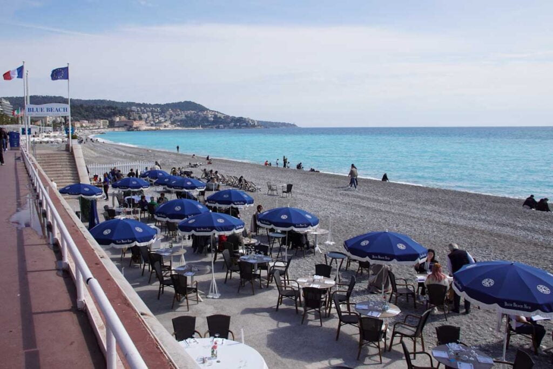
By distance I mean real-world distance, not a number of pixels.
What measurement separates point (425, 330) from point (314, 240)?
5.74m

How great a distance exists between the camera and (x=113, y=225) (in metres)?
9.62

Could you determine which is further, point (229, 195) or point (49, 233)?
point (229, 195)

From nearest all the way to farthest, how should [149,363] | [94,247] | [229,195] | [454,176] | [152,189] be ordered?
[149,363] < [94,247] < [229,195] < [152,189] < [454,176]

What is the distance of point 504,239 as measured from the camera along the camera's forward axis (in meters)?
16.5

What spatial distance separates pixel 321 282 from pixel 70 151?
21546 millimetres

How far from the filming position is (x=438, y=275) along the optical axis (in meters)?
8.88

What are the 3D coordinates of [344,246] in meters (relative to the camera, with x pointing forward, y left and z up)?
(9.09, -1.44, -1.30)

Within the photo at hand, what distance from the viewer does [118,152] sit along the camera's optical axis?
69.1 metres

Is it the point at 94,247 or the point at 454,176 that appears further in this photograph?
the point at 454,176

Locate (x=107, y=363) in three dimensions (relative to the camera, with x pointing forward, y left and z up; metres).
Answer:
(2.40, 0.94, -1.00)

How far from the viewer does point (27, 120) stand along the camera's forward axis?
100 ft

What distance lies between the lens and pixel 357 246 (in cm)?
876

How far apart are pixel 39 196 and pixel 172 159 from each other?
5025 cm

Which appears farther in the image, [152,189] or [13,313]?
[152,189]

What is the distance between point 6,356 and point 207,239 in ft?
32.5

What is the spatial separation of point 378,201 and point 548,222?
8.40 meters

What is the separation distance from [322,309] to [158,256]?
4206 millimetres

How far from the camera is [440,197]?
2794cm

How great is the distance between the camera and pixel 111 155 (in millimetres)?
59156

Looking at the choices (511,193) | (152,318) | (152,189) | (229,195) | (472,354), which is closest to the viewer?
(152,318)

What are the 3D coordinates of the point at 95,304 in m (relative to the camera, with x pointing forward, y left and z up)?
(3.54, 1.49, -0.98)

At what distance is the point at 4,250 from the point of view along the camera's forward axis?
17.9ft
